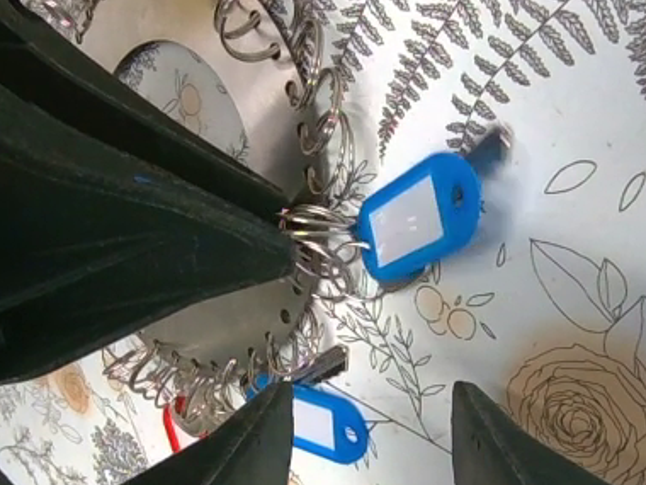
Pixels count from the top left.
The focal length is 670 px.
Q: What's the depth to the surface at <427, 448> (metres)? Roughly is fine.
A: 0.18
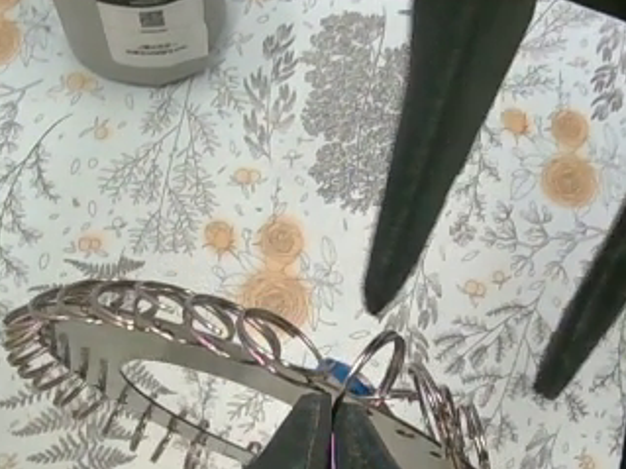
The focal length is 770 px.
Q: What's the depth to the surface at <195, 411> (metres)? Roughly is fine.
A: 0.46
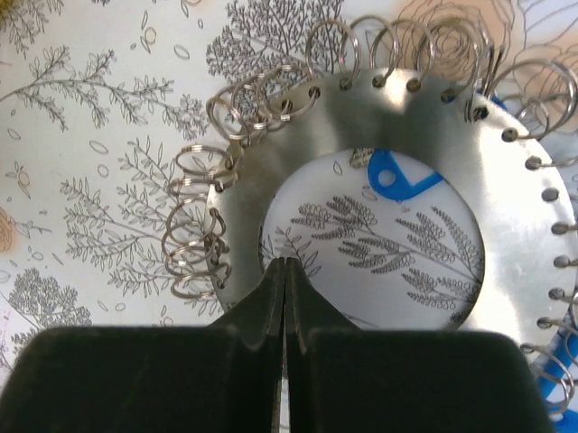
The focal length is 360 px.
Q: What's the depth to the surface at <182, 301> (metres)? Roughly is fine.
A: 0.18
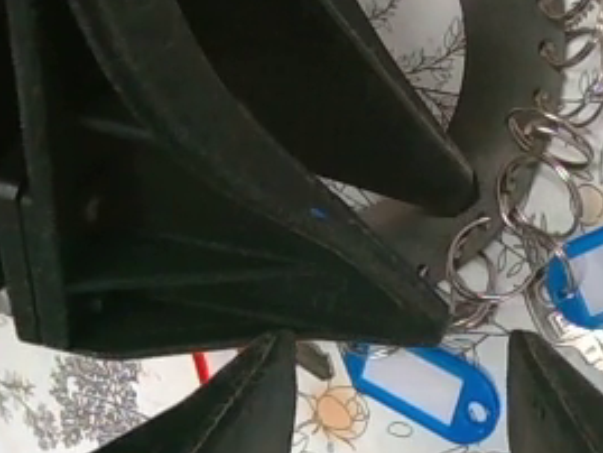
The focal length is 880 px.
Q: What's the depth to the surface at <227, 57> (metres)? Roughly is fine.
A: 0.20
